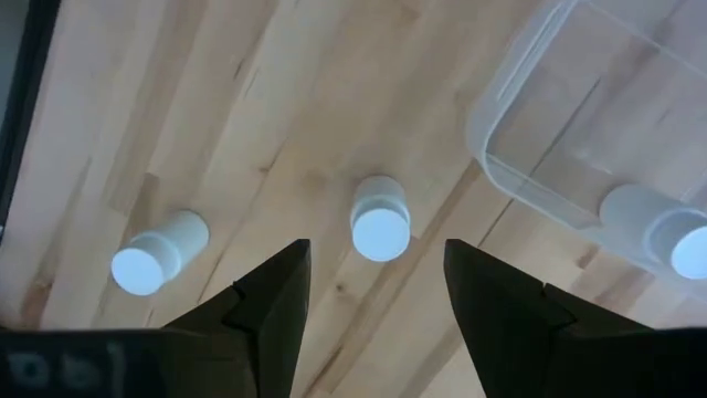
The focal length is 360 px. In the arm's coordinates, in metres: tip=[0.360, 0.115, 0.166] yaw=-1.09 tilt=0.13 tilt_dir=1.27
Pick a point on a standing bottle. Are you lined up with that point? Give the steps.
Standing bottle: at (381, 219)
Where the gripper would land: (385, 162)
Gap right in the picture ≈ -0.002 m
Gap up in the picture ≈ -0.024 m
Picture right, in the arm's axes = (cos(yaw), sin(yaw)) = (cos(-1.09), sin(-1.09)) = (0.462, -0.887)
Picture up, in the arm's axes = (-sin(yaw), cos(yaw)) = (0.887, 0.462)
Move = gap right * picture right + gap up * picture up = -0.002 * (0.462, -0.887) + (-0.024) * (0.887, 0.462) = (-0.022, -0.009) m
New position = tip + move = (0.360, 0.115) + (-0.022, -0.009) = (0.338, 0.106) m
Length of the move = sqrt((-0.022)^2 + (-0.009)^2) = 0.024 m
Lined up (within 0.02 m)? 0.024 >= 0.02, so no
